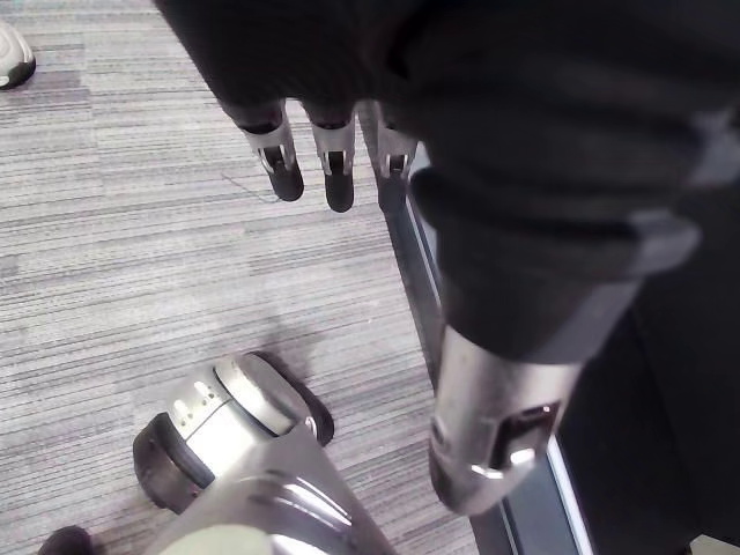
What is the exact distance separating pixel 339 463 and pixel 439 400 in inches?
19.95

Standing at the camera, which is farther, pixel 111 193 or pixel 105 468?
pixel 111 193

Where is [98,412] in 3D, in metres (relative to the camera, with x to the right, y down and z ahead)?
(-0.394, 0.175, 0.492)

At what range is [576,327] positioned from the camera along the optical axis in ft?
0.24

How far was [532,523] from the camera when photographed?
447mm

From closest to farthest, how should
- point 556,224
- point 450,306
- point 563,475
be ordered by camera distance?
point 556,224
point 450,306
point 563,475

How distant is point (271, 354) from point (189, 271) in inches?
7.25

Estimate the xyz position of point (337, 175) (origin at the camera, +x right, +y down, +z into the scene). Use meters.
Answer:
(-0.021, -0.054, 0.171)

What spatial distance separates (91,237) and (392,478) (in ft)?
1.94

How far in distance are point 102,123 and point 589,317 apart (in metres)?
0.76

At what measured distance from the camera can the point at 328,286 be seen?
23.62 inches

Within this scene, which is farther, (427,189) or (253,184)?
(253,184)

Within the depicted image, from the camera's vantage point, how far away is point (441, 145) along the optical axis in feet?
0.21

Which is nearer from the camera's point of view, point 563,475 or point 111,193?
point 563,475

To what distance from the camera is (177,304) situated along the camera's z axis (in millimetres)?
543

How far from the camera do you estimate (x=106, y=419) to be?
492 mm

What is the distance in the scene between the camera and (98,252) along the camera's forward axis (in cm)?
53.3

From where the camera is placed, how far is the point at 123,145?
0.57m

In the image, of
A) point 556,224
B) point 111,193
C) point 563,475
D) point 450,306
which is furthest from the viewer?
point 111,193

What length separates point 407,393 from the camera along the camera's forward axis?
0.59 m

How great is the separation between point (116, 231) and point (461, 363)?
0.63 meters

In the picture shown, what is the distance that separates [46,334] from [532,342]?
658mm

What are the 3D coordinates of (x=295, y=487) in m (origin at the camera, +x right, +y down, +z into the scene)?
(-0.045, 0.104, 0.183)
